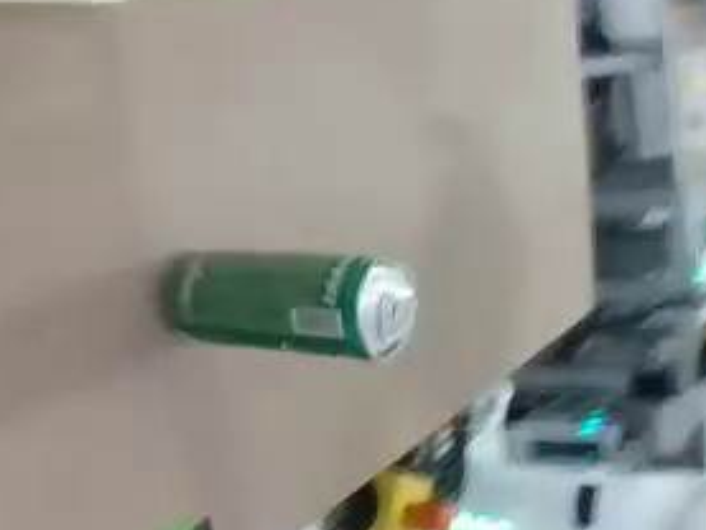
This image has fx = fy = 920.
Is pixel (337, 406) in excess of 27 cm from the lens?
yep
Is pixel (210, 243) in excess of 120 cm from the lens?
nope
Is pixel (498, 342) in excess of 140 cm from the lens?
nope
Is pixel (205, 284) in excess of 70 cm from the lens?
nope
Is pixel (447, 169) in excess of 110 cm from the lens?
nope
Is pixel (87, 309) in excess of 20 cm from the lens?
yep
